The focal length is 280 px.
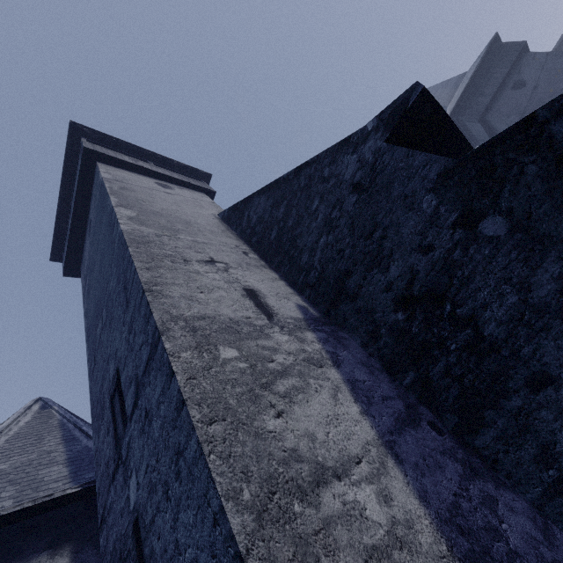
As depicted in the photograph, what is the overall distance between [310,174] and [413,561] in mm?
4572

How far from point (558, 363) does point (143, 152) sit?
35.8 ft

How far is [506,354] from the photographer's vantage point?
2543 mm

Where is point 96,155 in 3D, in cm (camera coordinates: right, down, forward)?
(-490, -334, 745)

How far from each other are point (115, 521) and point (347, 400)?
9.59 ft

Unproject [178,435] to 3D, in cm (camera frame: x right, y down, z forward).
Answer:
(-73, 109, 199)

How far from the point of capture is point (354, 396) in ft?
8.93

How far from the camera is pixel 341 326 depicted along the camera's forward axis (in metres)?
3.97

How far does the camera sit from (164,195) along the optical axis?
22.9 feet

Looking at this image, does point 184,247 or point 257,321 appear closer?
point 257,321

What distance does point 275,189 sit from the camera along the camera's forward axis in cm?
540

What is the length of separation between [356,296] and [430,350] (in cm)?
112

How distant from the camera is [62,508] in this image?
14.2 feet

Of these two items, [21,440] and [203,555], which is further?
[21,440]

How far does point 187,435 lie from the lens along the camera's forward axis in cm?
186

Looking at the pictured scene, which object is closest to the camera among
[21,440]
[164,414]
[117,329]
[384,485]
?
[384,485]

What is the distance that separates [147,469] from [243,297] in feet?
6.54

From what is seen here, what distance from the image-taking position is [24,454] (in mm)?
5367

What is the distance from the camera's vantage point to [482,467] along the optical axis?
252cm

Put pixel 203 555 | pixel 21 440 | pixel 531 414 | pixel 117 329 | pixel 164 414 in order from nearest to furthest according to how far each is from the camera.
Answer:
pixel 203 555
pixel 164 414
pixel 531 414
pixel 117 329
pixel 21 440

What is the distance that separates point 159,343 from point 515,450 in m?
3.23

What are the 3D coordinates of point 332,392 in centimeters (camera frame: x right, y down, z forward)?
(48, 105, 265)

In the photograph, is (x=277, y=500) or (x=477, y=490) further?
(x=477, y=490)
